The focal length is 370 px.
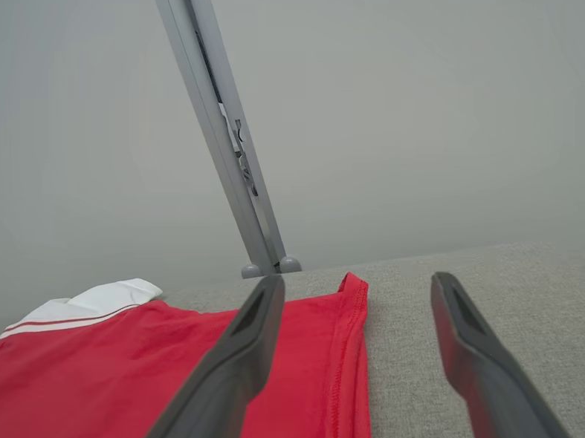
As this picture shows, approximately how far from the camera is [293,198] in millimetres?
673

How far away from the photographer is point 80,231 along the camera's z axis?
779 millimetres

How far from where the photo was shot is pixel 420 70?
21.37 inches

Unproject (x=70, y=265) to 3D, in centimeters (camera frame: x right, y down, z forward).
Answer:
(-45.1, 9.7, 82.0)

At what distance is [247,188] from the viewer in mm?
689

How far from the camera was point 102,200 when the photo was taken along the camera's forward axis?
2.427 feet

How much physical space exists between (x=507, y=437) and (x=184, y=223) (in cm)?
71.2

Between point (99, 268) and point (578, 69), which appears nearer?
point (578, 69)

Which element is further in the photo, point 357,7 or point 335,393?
point 357,7

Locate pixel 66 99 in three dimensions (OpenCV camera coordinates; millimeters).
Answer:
(-365, -193, 675)

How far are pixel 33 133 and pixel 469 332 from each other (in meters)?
0.815

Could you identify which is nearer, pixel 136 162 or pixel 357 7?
pixel 357 7

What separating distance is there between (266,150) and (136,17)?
0.261 meters

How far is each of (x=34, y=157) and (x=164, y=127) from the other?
261 millimetres

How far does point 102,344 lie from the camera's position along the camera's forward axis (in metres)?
0.348

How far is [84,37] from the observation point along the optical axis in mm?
628

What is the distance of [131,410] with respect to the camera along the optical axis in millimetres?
252

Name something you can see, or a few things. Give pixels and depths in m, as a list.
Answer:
- hem (346, 372): 0.216 m
